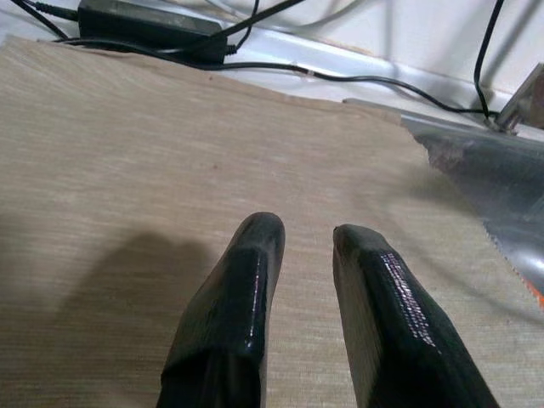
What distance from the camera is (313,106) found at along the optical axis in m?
0.34

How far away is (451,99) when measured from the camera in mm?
489

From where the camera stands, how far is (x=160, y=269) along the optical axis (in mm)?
149

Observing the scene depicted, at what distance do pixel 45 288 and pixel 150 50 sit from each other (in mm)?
251

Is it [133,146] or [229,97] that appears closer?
[133,146]

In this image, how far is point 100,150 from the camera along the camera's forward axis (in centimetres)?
20.1

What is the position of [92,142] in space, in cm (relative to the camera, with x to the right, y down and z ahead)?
(-10.8, -3.8, 20.5)

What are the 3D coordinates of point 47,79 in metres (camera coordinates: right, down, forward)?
(-0.153, -0.085, 0.231)

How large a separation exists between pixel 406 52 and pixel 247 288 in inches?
18.82

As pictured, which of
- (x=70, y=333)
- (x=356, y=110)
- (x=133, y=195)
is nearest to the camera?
(x=70, y=333)

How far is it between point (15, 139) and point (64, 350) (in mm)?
133

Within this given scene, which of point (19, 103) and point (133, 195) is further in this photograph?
point (19, 103)

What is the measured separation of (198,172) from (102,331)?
0.11 metres

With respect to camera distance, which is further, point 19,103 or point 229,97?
point 229,97

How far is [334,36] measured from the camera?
42.1 cm

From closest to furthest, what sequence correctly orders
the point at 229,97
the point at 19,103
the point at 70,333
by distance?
the point at 70,333 < the point at 19,103 < the point at 229,97

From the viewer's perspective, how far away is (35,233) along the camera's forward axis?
147mm

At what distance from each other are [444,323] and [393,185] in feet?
0.69

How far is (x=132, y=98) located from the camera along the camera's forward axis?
25.4 cm

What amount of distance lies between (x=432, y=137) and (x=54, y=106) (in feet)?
1.21

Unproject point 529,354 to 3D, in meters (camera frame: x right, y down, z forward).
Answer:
(0.124, 0.072, 0.168)

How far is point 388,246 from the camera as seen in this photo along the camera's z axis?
80mm

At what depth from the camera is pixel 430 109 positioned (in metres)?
0.46
